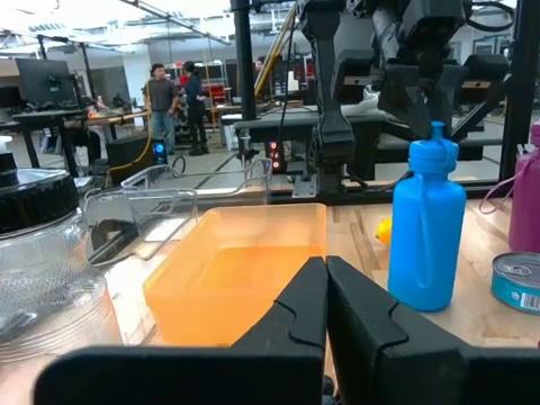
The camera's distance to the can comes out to 38.4 cm.
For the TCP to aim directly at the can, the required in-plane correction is 25.0 cm right and 15.0 cm down.
